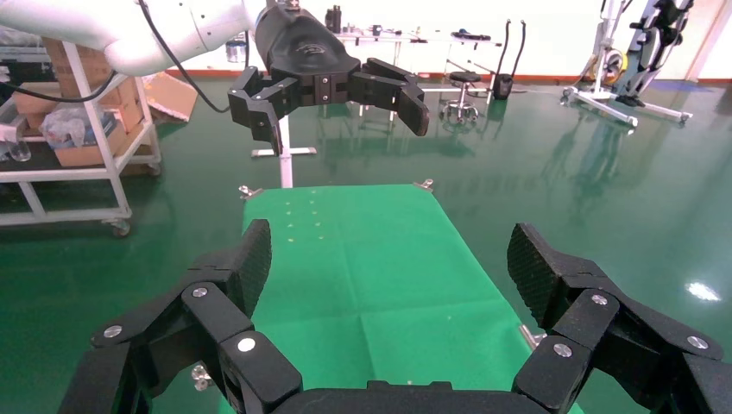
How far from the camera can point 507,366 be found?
63.1 centimetres

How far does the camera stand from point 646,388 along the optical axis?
0.304ft

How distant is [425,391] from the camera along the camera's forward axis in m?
0.070
